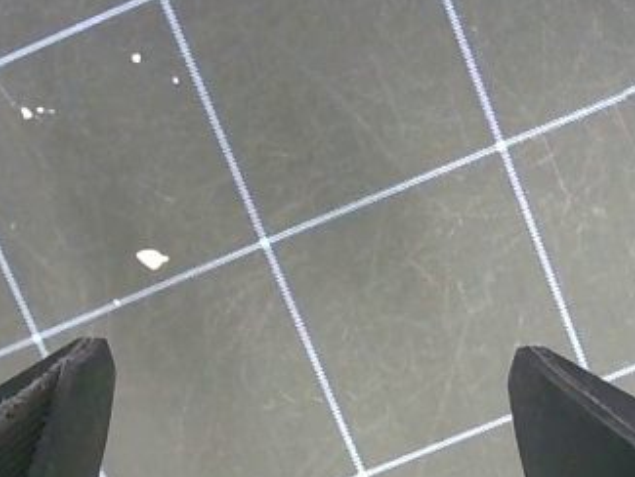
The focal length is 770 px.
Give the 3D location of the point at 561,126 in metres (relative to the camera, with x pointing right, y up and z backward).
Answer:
(0.099, 0.046, -0.312)

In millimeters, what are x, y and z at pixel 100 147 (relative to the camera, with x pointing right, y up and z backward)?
(-88, 37, -316)

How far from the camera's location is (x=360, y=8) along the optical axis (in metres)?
0.310

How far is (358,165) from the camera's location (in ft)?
1.033

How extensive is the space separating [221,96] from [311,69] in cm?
3.8

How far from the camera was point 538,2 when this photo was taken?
0.308 metres

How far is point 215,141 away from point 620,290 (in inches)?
7.03

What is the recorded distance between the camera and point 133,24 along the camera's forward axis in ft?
1.021

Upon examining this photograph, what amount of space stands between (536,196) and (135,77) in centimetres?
17.0

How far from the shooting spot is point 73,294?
321 mm

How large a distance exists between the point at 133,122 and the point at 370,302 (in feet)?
0.399

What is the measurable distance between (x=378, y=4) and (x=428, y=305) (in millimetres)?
124

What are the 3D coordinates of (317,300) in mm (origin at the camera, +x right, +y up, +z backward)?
(0, -26, -320)

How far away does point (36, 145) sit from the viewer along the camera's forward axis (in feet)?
1.036

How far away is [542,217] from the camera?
12.43 inches

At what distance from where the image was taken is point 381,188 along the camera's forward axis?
1.035ft

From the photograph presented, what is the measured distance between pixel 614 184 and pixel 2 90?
25.2 cm

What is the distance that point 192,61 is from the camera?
31.2 cm
